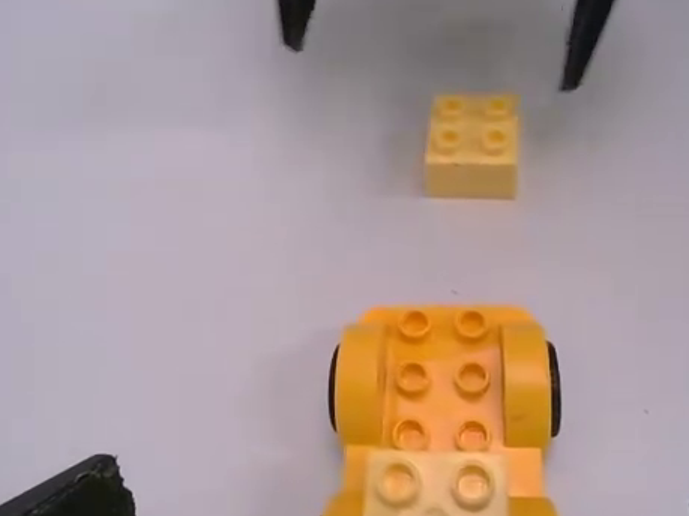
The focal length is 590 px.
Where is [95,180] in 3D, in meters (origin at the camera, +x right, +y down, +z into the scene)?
(-0.103, -0.032, 0.257)

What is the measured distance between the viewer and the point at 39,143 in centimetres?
27.7

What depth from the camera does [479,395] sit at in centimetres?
15.1

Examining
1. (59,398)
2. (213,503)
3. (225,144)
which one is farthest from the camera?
(225,144)

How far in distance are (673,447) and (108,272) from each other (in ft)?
0.655

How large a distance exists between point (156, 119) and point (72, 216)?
5.8cm

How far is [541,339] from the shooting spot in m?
0.148

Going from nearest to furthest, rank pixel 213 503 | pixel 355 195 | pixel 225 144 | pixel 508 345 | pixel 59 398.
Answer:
1. pixel 508 345
2. pixel 213 503
3. pixel 59 398
4. pixel 355 195
5. pixel 225 144

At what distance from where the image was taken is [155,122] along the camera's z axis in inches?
10.69

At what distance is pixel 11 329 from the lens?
0.221 m

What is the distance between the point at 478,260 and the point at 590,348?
0.048 m

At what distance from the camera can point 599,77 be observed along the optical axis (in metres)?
0.238

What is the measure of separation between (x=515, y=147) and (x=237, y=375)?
12.3 cm

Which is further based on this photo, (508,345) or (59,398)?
(59,398)

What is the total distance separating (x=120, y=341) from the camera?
8.22 inches

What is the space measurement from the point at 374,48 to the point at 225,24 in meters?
0.082

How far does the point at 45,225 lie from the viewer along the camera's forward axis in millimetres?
247

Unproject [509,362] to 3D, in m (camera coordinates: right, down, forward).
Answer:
(0.042, 0.026, 0.144)

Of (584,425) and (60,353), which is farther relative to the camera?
(60,353)

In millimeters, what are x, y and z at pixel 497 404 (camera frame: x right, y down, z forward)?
(40, 38, 149)

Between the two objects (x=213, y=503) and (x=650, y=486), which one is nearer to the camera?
(x=650, y=486)

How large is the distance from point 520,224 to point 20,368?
0.591ft

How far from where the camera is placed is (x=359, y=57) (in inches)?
10.69
